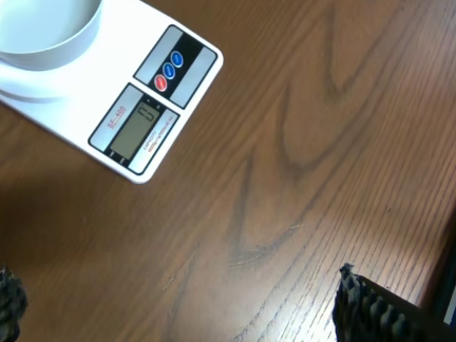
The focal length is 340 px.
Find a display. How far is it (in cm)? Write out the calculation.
Location: (143, 118)
Edge pixels: (119, 153), (150, 107)
Size in the image = √((150 − 119)² + (153 − 107)²) = 55 px
Real size ≈ 5.1 cm
Depth = focal length × real size ÷ size in the image = 340 × 5.1 ÷ 55 = 31.5 cm
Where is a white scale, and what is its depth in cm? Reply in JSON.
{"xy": [117, 99], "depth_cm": 30.4}
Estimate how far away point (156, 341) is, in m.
0.279
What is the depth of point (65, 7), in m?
0.296
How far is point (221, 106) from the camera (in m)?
0.333
